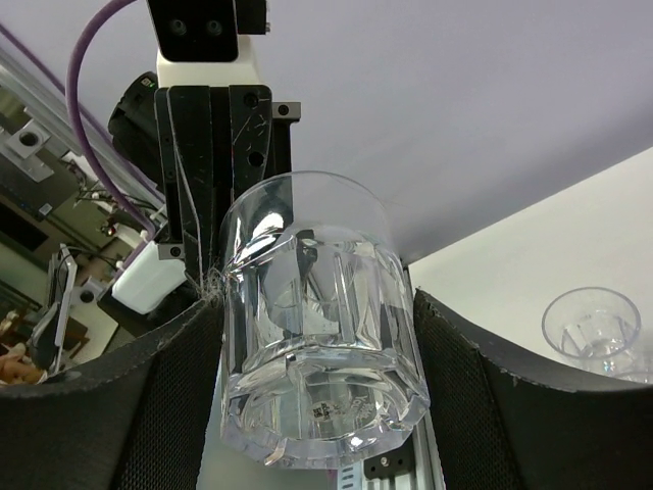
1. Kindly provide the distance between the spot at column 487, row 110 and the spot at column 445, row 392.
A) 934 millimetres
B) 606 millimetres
B
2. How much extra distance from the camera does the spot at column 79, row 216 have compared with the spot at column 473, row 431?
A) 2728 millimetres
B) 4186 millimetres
B
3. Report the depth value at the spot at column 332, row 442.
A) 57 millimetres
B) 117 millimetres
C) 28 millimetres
B
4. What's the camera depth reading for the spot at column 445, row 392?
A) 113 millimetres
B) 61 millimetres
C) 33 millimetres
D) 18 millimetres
A
